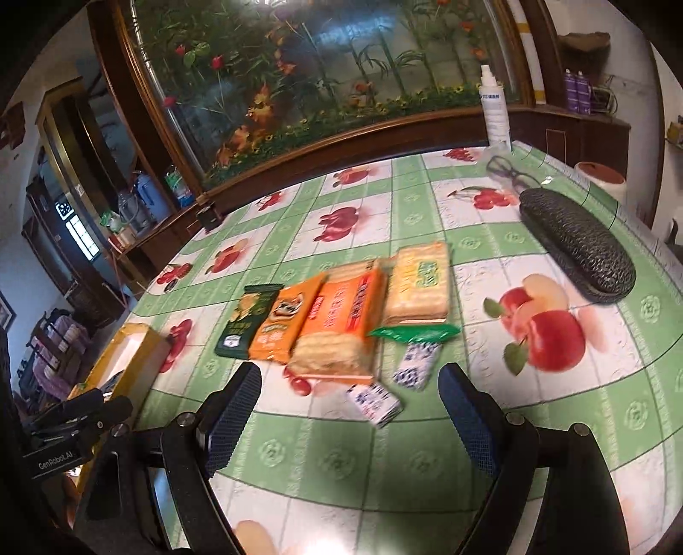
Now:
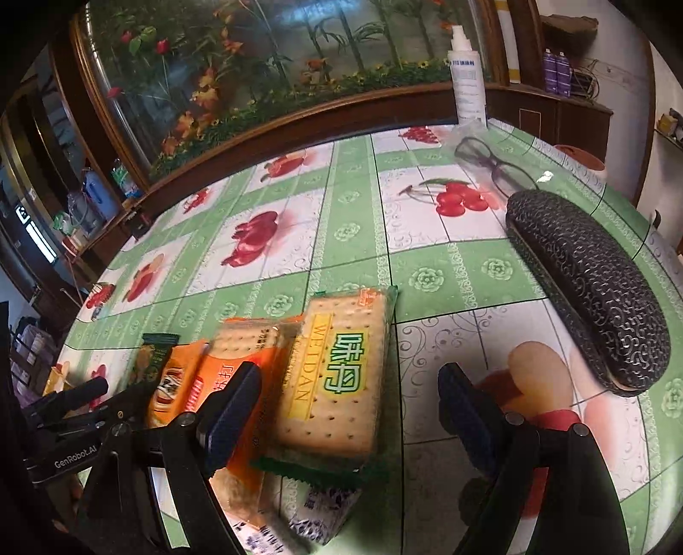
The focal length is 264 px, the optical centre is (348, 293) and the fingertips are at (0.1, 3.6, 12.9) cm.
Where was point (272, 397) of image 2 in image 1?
[377, 299]
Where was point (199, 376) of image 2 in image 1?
[320, 294]
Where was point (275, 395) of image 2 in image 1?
[383, 295]
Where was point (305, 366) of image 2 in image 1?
[403, 277]
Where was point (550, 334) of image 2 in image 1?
[549, 271]
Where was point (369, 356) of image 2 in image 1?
[441, 271]
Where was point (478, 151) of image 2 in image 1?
[503, 166]
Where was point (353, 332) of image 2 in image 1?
[430, 261]
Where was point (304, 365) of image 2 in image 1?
[402, 277]
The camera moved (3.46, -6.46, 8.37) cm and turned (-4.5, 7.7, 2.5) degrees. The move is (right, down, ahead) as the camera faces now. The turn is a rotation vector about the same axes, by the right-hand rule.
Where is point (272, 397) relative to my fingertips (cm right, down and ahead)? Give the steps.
In image 1: (377, 299)
Lens distortion: too large to triangulate
Depth ≈ 11.7 cm
Right of the camera ≈ -3.7 cm
Down from the camera ≈ 5.0 cm
Offset = (right, down, depth) - fingertips = (-3.7, 5.0, 11.7) - (0.1, 3.6, 12.9) = (-3.8, 1.4, -1.2) cm
Would closing now pinch that exact spot? maybe
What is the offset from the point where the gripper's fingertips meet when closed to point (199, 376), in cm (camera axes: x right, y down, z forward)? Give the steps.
In image 1: (320, 294)
Lens distortion: too large to triangulate
Depth ≈ 13.2 cm
Right of the camera ≈ -8.8 cm
Down from the camera ≈ 4.9 cm
Offset = (right, down, depth) - fingertips = (-8.8, 4.9, 13.2) - (0.1, 3.6, 12.9) = (-8.9, 1.3, 0.3) cm
Would closing now pinch that exact spot? no
